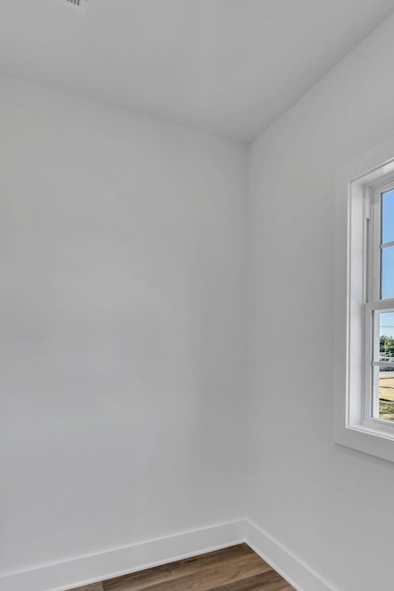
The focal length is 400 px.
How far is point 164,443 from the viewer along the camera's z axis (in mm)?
2444

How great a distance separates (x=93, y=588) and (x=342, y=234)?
228 centimetres

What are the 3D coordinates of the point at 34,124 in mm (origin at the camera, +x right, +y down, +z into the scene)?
(-854, -892, 2325)

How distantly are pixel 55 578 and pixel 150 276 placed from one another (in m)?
1.75

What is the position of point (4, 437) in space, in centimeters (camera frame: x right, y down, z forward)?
(-99, 74, 209)

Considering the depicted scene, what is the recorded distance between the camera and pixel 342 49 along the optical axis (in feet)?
6.52

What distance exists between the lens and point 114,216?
8.03 ft

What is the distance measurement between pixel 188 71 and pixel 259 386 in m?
1.83

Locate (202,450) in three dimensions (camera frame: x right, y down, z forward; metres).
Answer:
(0.04, 1.01, 2.55)

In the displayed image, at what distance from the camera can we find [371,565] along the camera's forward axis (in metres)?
1.61

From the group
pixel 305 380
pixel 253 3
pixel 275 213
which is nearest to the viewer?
pixel 253 3

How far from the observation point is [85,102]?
8.03ft

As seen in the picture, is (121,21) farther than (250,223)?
No

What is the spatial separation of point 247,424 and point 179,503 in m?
0.67

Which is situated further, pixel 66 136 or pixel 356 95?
pixel 66 136

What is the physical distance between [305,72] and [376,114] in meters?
0.53

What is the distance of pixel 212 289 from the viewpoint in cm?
268

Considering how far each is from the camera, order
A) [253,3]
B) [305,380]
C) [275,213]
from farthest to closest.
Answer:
1. [275,213]
2. [305,380]
3. [253,3]

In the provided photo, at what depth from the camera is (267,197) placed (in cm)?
262

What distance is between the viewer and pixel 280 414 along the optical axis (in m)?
2.35

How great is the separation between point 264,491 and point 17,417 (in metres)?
1.53

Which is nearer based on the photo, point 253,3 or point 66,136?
point 253,3

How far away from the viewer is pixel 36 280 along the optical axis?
2.24 metres
